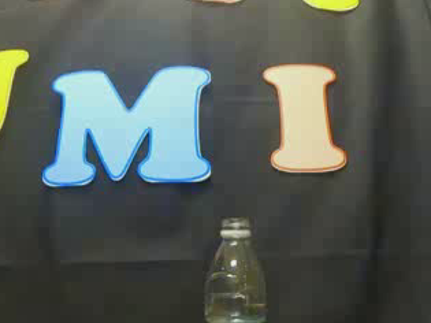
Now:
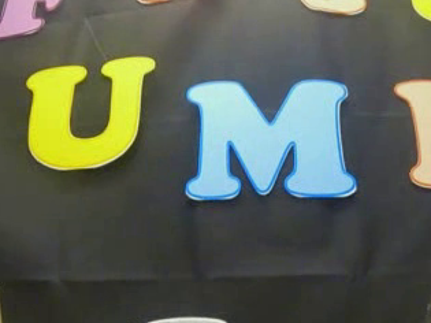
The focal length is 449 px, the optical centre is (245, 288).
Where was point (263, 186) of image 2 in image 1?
[116, 172]
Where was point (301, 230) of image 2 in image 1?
[154, 216]
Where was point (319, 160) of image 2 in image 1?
[175, 145]
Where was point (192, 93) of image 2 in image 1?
[58, 83]
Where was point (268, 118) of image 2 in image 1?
[128, 105]
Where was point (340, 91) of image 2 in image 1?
[203, 76]
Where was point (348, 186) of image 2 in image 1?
[201, 171]
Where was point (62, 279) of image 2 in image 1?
out of view
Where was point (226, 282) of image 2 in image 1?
[77, 268]
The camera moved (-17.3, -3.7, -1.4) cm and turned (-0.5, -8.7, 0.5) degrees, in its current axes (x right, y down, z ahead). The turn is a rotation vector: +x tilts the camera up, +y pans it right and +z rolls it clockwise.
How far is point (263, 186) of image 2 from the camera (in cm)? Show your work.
Same point in image 1: (116, 172)
Lens distortion: too large to triangulate
Depth by eye ≈ 90.9 cm
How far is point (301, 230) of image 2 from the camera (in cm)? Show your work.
Same point in image 1: (154, 216)
Lens distortion: too large to triangulate
Depth by eye ≈ 90.8 cm
